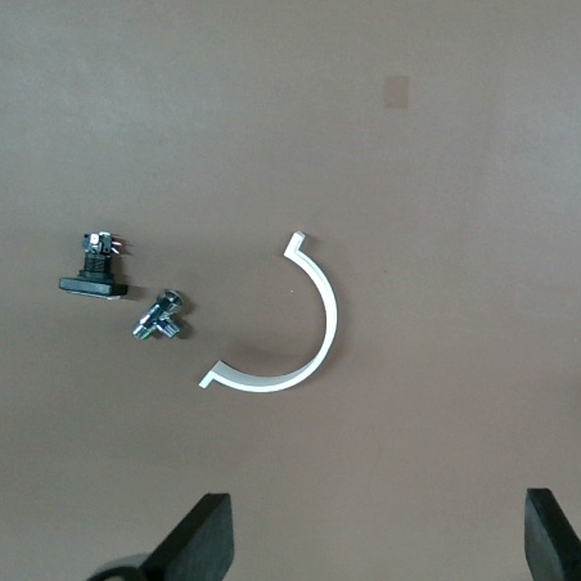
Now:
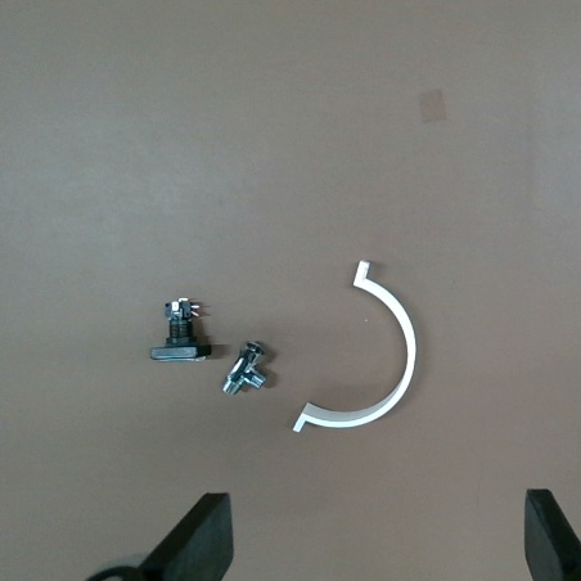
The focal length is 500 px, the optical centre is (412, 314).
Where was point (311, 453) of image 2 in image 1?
[214, 410]
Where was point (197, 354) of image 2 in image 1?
[110, 292]
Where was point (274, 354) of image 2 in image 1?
[192, 306]
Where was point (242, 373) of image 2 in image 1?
[155, 320]
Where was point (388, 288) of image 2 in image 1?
[319, 264]
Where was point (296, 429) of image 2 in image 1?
[202, 385]
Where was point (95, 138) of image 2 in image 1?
[28, 38]
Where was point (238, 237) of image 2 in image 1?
[174, 181]
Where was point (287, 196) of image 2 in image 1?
[232, 149]
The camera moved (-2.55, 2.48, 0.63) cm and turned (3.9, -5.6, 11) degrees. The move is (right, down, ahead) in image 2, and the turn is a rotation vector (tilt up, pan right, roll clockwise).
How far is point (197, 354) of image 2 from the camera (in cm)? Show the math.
In image 1: (110, 292)
Lens distortion: small
With the camera's turn undone = (110, 292) rotated by (-3.9, 5.6, -11) degrees = (177, 377)
Parallax in y = 377 - 354 = 23 px
Pixels from centre = 377 - 314 = 63 px
Depth = (focal length * move down - pixels from centre * move ahead) / parallax = (500 * 2.48 - 63 * 0.63) / 23 = (1240 - 39.69) / 23 = 1200.31 / 23 = 52.2 cm
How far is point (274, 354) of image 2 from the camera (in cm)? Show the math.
In image 1: (192, 306)
Lens distortion: small
With the camera's turn undone = (192, 306) rotated by (-3.9, 5.6, -11) degrees = (253, 376)
Parallax in y = 376 - 354 = 22 px
Pixels from centre = 376 - 314 = 62 px
Depth = (focal length * move down - pixels from centre * move ahead) / parallax = (500 * 2.48 - 62 * 0.63) / 22 = (1240 - 39.06) / 22 = 1200.94 / 22 = 54.6 cm
